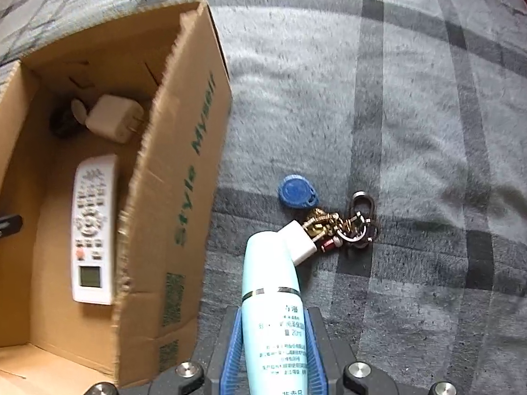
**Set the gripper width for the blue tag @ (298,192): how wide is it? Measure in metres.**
I'd estimate 0.03 metres.

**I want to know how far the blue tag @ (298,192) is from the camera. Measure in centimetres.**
Depth: 23 centimetres.

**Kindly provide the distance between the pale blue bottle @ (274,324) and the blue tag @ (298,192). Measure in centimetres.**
Somewhere around 14 centimetres.

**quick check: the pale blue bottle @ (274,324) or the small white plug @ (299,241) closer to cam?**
Should be the pale blue bottle.

